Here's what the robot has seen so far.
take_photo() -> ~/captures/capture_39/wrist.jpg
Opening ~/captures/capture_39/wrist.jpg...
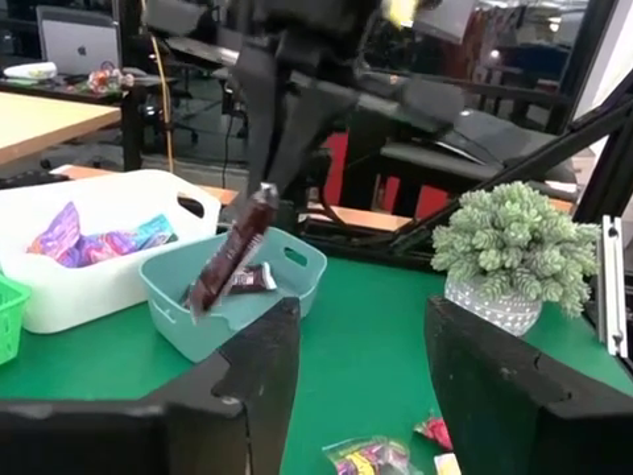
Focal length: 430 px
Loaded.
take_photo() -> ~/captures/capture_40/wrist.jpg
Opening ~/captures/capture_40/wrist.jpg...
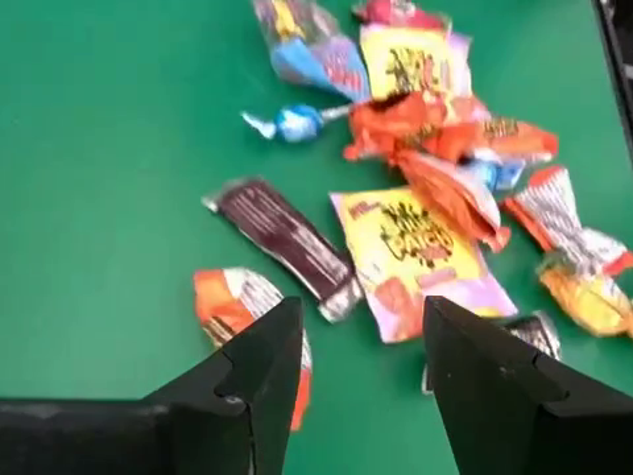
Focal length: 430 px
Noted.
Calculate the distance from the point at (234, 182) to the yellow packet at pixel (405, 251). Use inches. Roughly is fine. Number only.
4
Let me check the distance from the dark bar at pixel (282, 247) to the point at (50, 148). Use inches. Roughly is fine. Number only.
5
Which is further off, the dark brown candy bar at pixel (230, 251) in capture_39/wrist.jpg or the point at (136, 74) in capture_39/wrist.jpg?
point at (136, 74) in capture_39/wrist.jpg
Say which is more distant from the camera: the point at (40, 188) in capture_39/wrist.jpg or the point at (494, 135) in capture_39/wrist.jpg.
point at (494, 135) in capture_39/wrist.jpg
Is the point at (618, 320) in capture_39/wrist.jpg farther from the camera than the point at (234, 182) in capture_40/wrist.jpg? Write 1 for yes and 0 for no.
1
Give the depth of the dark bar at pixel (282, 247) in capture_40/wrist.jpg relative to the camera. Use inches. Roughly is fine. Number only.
8
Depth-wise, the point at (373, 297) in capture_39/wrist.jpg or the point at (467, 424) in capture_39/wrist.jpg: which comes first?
point at (467, 424) in capture_39/wrist.jpg
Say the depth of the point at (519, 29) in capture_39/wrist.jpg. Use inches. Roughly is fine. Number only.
127
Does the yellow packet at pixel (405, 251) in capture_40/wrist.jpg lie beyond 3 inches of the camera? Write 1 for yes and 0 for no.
1
